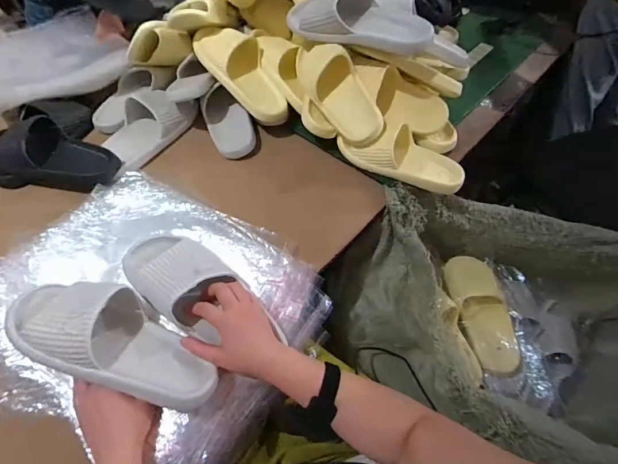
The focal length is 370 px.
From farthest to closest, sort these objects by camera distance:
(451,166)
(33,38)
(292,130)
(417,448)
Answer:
(33,38), (292,130), (451,166), (417,448)

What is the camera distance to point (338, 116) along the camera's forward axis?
725 millimetres

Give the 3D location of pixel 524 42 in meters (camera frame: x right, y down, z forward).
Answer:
(0.672, -0.590, 1.161)

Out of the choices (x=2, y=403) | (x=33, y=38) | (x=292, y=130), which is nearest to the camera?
(x=2, y=403)

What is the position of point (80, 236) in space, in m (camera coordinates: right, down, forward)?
(-0.384, 0.008, 0.626)

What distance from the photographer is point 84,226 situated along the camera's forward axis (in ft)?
2.084

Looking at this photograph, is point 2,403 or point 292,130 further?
point 292,130

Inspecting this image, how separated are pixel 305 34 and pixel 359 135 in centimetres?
23.3

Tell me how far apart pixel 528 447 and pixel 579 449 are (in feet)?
0.214

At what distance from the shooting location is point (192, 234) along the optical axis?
61.0 cm

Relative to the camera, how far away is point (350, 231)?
73.2cm

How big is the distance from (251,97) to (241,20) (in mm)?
287

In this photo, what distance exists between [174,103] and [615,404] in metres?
1.153

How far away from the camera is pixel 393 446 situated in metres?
0.457

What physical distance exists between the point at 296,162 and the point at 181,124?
27.7 cm

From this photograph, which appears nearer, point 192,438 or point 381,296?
point 192,438

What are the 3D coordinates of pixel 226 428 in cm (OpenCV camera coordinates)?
(-11.2, 26.7, 50.5)

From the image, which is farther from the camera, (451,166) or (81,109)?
(81,109)

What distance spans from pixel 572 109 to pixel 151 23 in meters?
1.342

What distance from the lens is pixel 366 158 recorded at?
0.744 meters

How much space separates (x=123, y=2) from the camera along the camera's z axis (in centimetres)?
109.6

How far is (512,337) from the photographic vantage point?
2.496 ft

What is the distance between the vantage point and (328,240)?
0.744 meters
